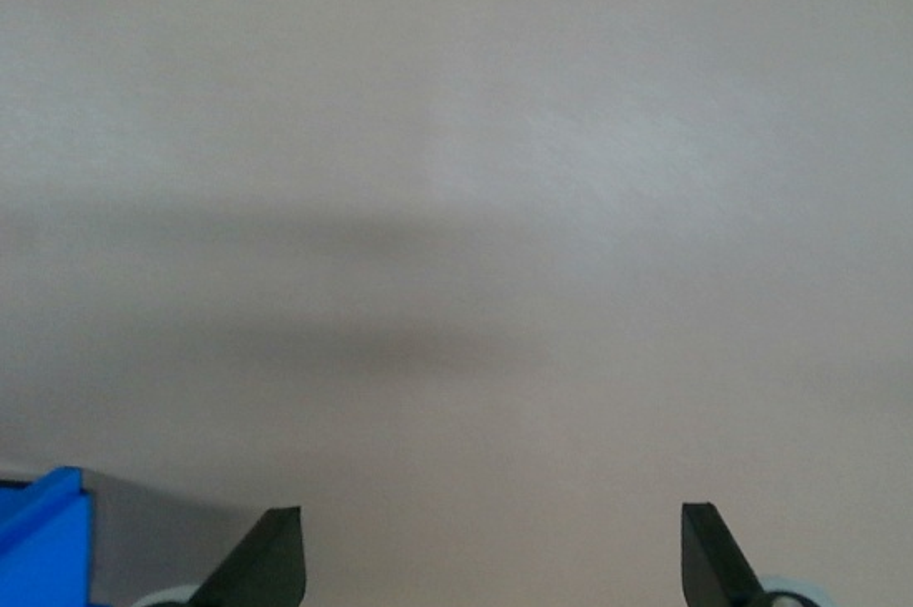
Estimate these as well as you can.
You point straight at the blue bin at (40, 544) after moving 0.33 meters to the left and 0.15 meters down.
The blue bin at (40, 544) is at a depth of 0.44 meters.
